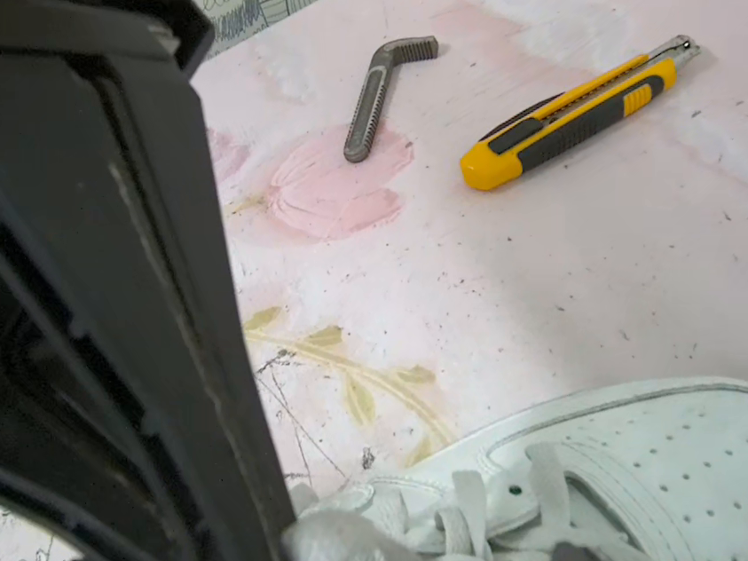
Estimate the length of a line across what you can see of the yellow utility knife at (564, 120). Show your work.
Real span ≈ 15.8 cm
Edge pixels: (463, 175), (698, 49)
Span in the image = √((698 − 463)² + (175 − 49)²) = 267 px
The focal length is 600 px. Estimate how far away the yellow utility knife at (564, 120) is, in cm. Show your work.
Distance from the camera = focal length × real span ÷ span in the image = 600 × 15.8 ÷ 267 = 35.5 cm
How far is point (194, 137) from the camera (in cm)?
10.1
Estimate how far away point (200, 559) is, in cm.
8.3
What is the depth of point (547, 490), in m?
0.175
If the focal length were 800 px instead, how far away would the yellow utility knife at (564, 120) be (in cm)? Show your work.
Distance from the camera = focal length × real span ÷ span in the image = 800 × 15.8 ÷ 267 = 47.3 cm
